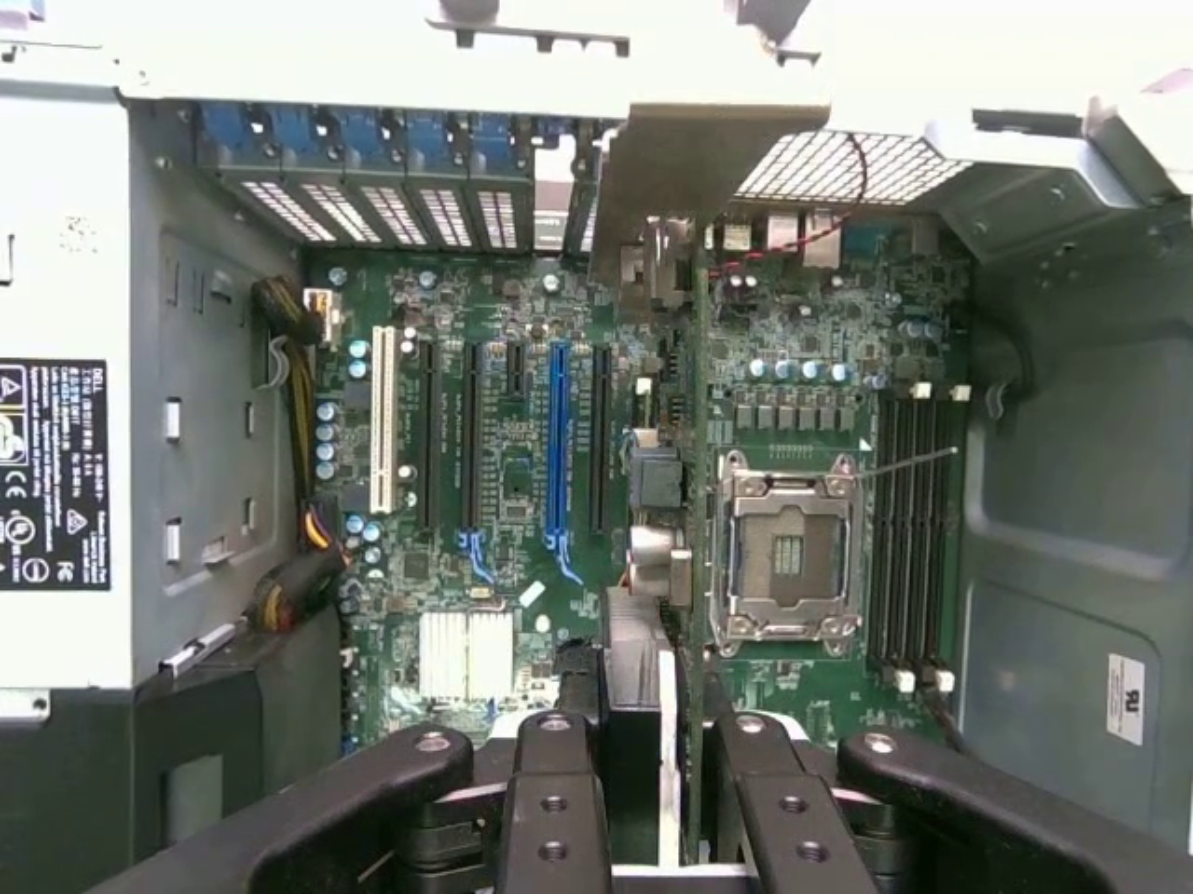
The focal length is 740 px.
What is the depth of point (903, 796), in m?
0.095
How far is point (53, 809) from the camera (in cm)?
20.5
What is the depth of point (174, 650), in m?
0.231
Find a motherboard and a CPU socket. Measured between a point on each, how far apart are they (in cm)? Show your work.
Motherboard: pixel (528, 438), depth: about 35.5 cm
CPU socket: pixel (789, 526), depth: about 36.4 cm
Gap in the image plane: about 13.6 cm
Depth gap = 36.4 - 35.5 = 0.9 cm
Total distance = sqrt(gap in the image plane^2 + depth gap^2) = sqrt(13.6^2 + 0.9^2) = 13.6 cm
